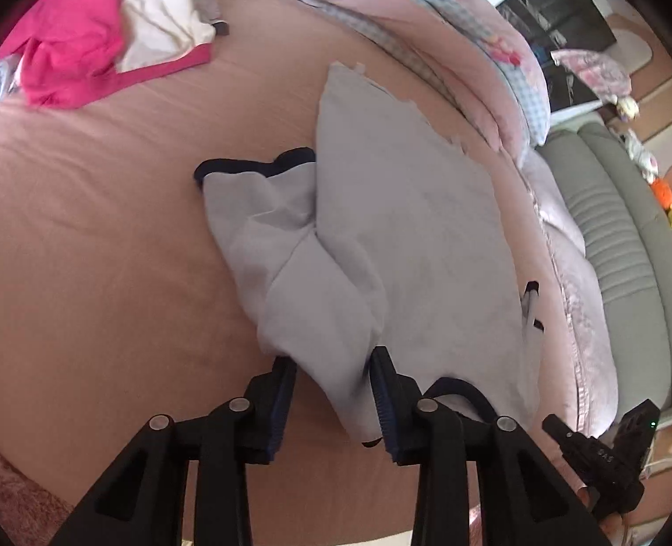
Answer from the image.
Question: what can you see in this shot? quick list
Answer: A pale grey garment with dark trim, a bright pink and white garment, a bed with a peach sheet, bunched bedding, a grey-green cushioned surface and black gripper jaws.

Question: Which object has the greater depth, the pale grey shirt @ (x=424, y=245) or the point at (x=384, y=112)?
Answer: point at (x=384, y=112)

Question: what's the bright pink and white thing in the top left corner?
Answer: a piece of clothing

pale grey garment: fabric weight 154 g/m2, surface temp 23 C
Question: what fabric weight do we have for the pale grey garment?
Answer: The pale grey garment's fabric weight is 154 g/m2.

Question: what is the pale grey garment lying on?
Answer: The pale grey garment is lying on the peach-coloured sheet.

